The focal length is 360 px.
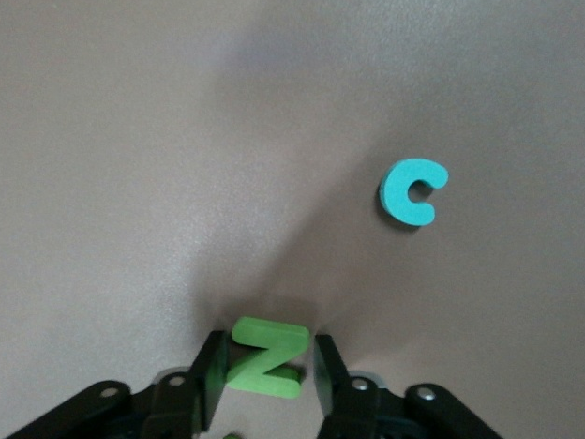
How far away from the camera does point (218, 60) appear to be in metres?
0.139

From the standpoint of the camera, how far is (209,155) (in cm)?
14.4

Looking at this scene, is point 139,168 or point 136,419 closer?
point 136,419

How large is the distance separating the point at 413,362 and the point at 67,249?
0.153 metres

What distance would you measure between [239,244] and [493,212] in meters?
0.101

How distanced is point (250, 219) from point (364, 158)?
1.99 inches

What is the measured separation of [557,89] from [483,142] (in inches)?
1.26

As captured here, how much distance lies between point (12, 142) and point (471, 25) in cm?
18.4

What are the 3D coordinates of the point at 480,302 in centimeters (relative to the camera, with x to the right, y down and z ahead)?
(7.6, 3.4, 14.6)

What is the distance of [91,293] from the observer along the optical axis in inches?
6.05

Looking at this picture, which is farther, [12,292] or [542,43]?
[12,292]

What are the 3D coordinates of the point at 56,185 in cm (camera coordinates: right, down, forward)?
(-9.7, -1.4, 14.8)

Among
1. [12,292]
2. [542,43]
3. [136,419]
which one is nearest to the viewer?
[136,419]

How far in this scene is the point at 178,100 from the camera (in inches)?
5.57

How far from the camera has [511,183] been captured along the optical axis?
139mm

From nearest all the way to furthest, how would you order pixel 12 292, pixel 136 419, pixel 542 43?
pixel 136 419 < pixel 542 43 < pixel 12 292

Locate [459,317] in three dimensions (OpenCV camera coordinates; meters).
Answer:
(0.069, 0.040, 0.147)

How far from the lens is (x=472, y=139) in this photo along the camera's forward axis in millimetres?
138

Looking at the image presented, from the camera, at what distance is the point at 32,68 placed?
14.3cm

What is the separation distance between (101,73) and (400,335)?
15.9 centimetres

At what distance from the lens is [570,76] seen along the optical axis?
0.437 feet

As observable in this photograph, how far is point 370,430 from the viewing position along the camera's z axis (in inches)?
3.47
